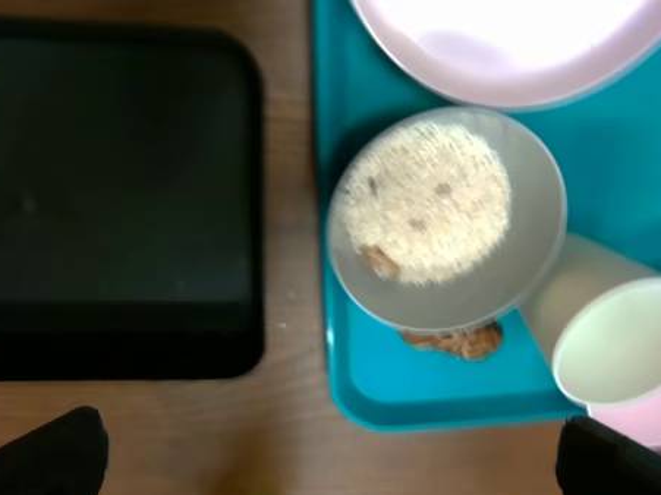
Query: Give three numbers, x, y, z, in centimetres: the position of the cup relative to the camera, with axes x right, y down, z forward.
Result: (13.3, 2.4, 22.4)
